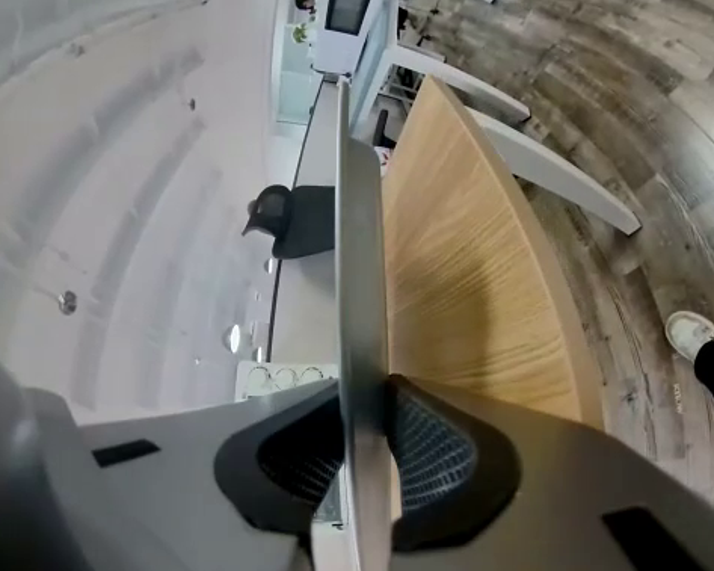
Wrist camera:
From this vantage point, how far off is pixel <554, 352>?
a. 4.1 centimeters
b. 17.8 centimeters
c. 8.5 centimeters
c
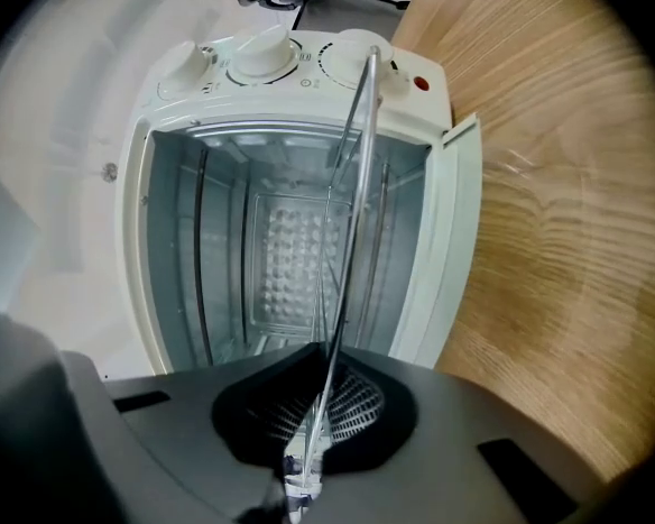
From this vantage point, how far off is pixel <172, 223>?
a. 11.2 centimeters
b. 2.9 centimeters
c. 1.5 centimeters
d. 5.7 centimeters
a
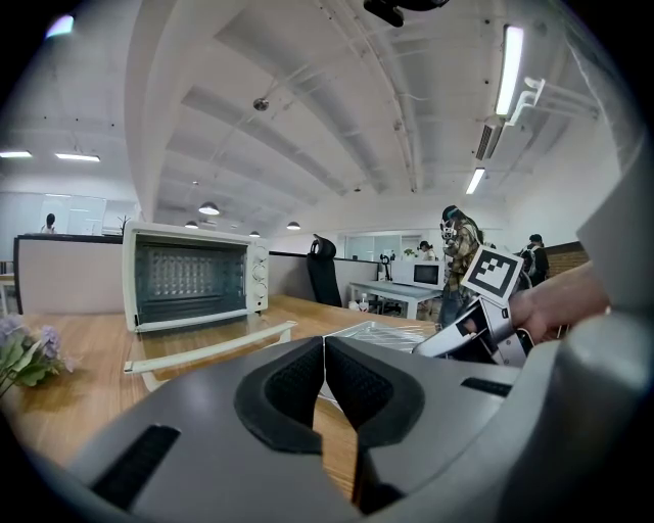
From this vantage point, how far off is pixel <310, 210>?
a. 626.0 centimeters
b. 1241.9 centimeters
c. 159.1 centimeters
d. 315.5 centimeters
a
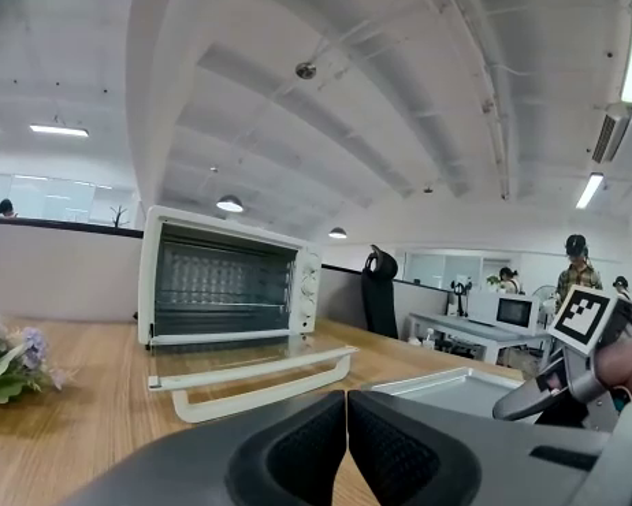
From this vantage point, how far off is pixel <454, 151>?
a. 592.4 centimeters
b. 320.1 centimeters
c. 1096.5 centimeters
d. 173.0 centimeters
b
